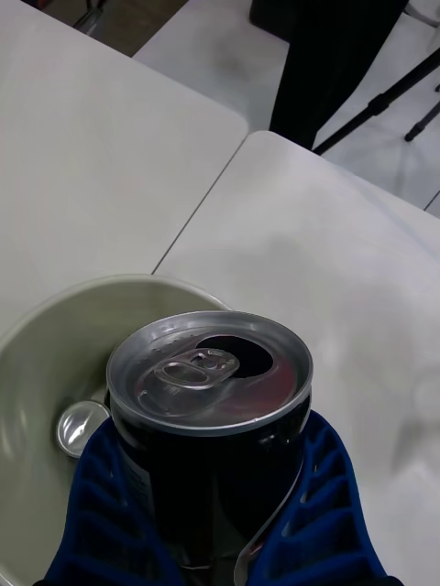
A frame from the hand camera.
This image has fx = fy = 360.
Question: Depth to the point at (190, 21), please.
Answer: 190.7 cm.

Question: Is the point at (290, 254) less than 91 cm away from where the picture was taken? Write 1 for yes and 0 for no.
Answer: 1

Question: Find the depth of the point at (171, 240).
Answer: 53.5 cm.

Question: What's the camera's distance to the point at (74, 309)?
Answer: 26.6 cm.

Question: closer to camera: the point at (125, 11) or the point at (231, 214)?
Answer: The point at (231, 214).

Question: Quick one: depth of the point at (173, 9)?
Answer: 191.4 cm.

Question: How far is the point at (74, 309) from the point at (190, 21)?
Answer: 220.8 cm.

